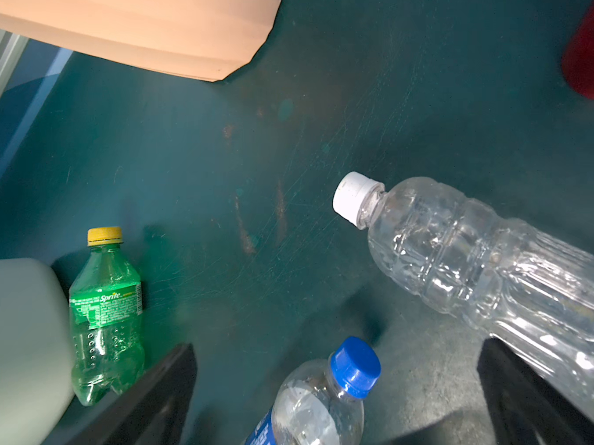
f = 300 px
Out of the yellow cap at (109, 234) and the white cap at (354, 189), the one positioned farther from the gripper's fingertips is the yellow cap.
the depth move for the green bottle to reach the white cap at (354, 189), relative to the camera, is closer
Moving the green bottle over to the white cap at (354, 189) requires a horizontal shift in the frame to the right.
